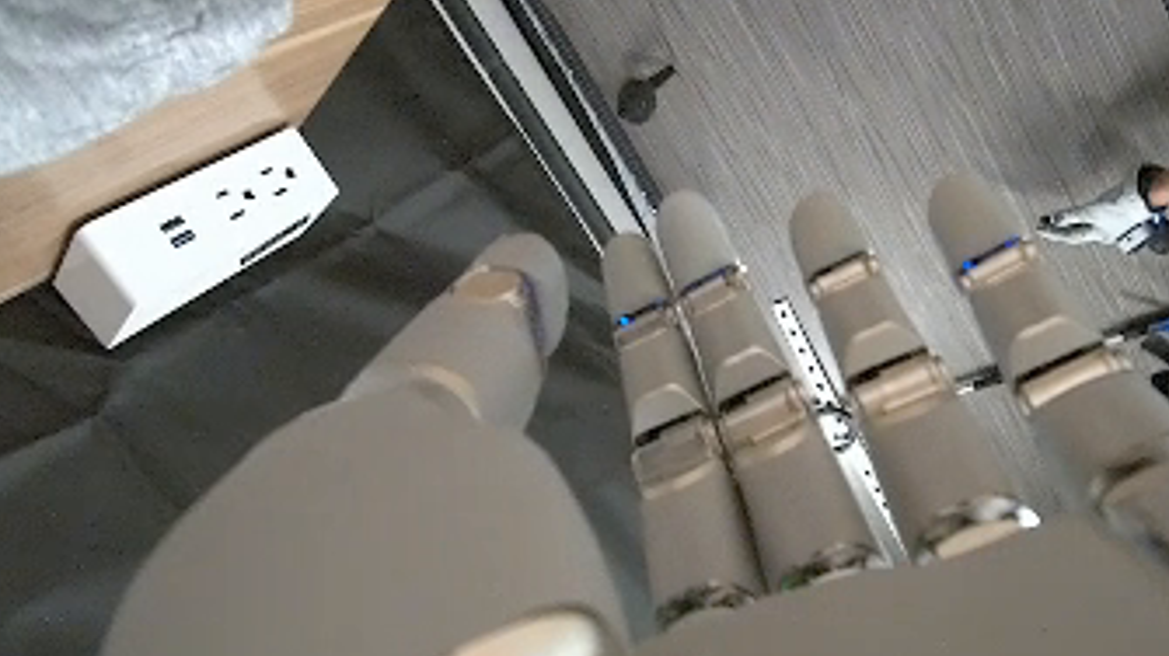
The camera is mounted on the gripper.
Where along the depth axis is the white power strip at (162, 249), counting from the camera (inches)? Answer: I'd say 15.3in.
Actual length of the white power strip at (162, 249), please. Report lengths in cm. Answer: 14.6cm.
